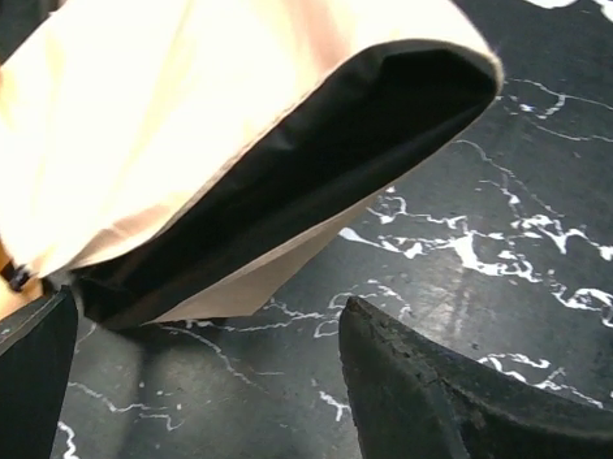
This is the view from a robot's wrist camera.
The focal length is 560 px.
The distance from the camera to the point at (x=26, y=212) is 13cm.
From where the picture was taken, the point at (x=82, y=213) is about 12cm away.
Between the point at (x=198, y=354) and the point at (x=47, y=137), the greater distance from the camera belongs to the point at (x=198, y=354).
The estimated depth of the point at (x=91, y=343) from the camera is 21cm.
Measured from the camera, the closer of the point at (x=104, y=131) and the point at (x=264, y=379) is the point at (x=104, y=131).
